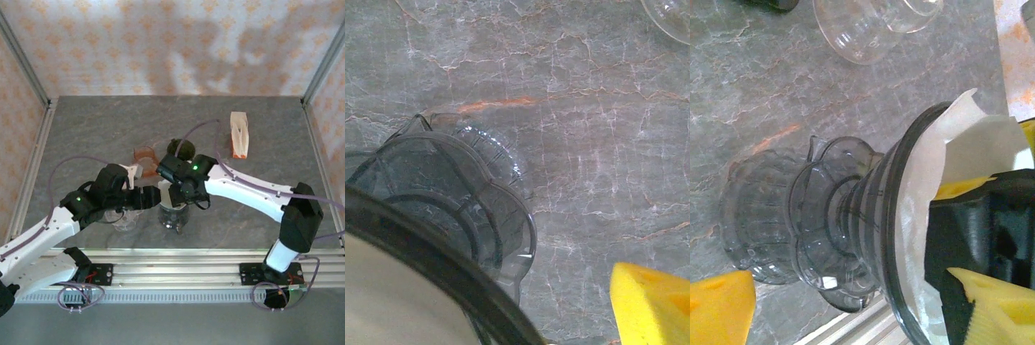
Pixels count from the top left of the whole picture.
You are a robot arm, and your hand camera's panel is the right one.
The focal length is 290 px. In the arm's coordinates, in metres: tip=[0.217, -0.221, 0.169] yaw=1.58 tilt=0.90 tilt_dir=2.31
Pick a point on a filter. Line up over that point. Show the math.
Filter: pixel (979, 140)
Going straight down, the gripper lands at: (702, 241)
Offset right in the image ≈ 0.047 m
Offset up in the image ≈ 0.050 m
Image right, in the arm's axes = (cos(yaw), sin(yaw)) = (cos(1.58), sin(1.58)) = (-0.009, 1.000)
Image up, in the arm's axes = (-sin(yaw), cos(yaw)) = (-1.000, -0.009)
Move = offset right * image right + offset up * image up = 0.047 * (-0.009, 1.000) + 0.050 * (-1.000, -0.009) = (-0.050, 0.047) m
Goal = tip + move = (0.217, -0.221) + (-0.050, 0.047) = (0.167, -0.174) m
Distance to move = sqrt((-0.050)^2 + 0.047^2) = 0.069 m
Already lined up (within 0.02 m)? 0.069 >= 0.02, so no
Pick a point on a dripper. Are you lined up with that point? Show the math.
Dripper: pixel (855, 213)
Going straight down, the gripper lands at: (702, 241)
Offset right in the image ≈ 0.025 m
Offset up in the image ≈ 0.022 m
Image right, in the arm's axes = (cos(yaw), sin(yaw)) = (cos(1.58), sin(1.58)) = (-0.009, 1.000)
Image up, in the arm's axes = (-sin(yaw), cos(yaw)) = (-1.000, -0.009)
Move = offset right * image right + offset up * image up = 0.025 * (-0.009, 1.000) + 0.022 * (-1.000, -0.009) = (-0.022, 0.025) m
Goal = tip + move = (0.217, -0.221) + (-0.022, 0.025) = (0.195, -0.196) m
Distance to move = sqrt((-0.022)^2 + 0.025^2) = 0.033 m
Lined up (within 0.02 m)? 0.033 >= 0.02, so no
